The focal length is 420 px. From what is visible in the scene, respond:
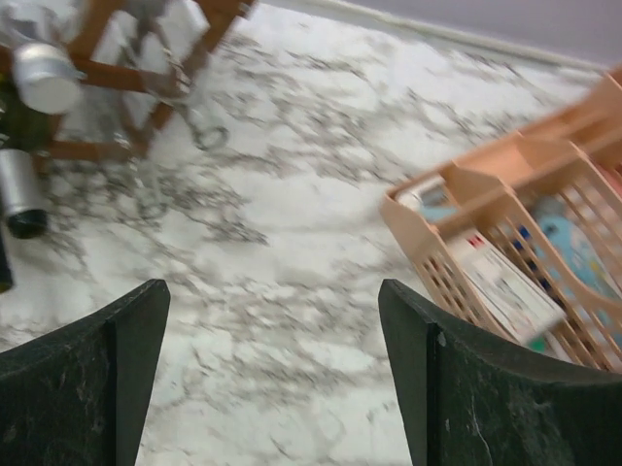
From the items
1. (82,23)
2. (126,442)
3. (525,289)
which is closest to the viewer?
(126,442)

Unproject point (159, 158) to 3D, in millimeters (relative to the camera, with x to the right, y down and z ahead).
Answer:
(-181, -89, 496)

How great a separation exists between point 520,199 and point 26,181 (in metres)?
0.435

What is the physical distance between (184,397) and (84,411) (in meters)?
0.350

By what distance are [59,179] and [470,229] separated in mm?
469

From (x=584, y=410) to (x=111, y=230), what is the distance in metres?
0.488

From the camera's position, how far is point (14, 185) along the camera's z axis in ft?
1.006

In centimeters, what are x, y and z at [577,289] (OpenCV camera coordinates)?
(22.1, 4.7, 35.8)

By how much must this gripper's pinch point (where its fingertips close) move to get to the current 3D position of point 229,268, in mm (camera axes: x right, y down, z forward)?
(-75, 18, 301)

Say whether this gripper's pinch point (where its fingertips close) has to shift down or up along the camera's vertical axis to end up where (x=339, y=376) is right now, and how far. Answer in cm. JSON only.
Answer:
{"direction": "down", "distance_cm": 12.0}

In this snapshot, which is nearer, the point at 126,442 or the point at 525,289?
the point at 126,442

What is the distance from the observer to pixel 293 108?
0.520m

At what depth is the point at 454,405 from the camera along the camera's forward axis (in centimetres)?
8.5

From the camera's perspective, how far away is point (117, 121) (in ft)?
1.495

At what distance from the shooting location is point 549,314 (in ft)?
1.211

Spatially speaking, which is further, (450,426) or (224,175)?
(224,175)

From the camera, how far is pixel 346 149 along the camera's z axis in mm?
499

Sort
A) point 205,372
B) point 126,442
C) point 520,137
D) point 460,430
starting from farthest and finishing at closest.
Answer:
point 520,137, point 205,372, point 126,442, point 460,430

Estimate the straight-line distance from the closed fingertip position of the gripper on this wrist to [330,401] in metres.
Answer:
0.293

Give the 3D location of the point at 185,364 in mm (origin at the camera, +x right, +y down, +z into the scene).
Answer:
(-126, 132, 415)

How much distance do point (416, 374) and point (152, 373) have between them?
79 millimetres

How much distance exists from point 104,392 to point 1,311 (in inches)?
17.50

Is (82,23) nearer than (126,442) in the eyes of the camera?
No

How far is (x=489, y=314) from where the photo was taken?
1.131 feet

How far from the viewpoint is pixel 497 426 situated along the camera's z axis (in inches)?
2.67

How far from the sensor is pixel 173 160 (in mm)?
495

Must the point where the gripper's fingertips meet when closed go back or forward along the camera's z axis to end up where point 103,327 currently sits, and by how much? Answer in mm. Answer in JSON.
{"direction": "back", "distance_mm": 52}
